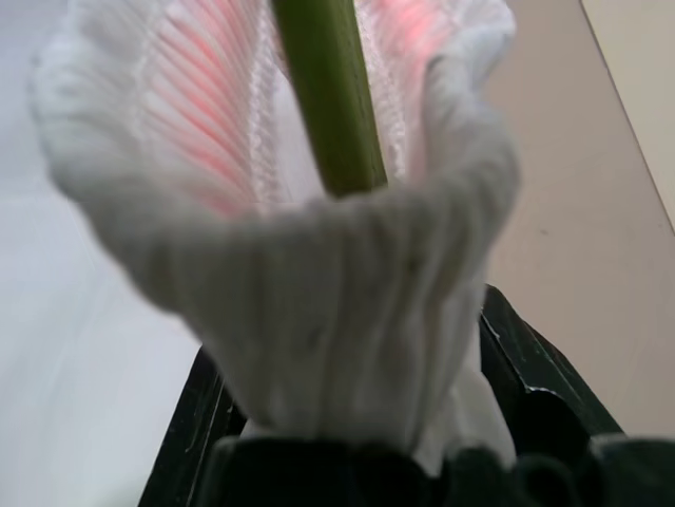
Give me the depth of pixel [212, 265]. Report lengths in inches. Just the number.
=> 2.5
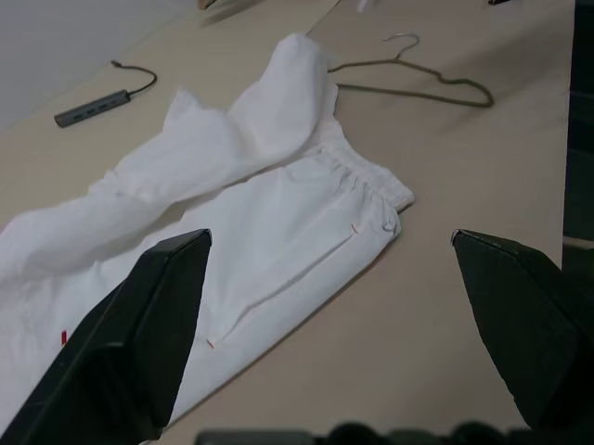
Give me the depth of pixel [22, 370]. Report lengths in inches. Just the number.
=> 11.5
